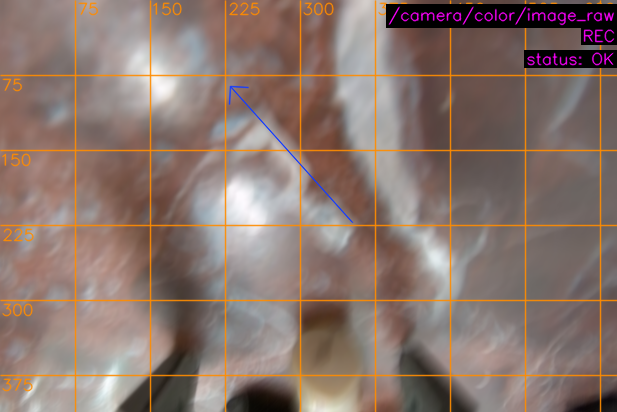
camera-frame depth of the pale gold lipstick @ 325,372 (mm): 72
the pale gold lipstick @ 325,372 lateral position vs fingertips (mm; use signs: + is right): +8
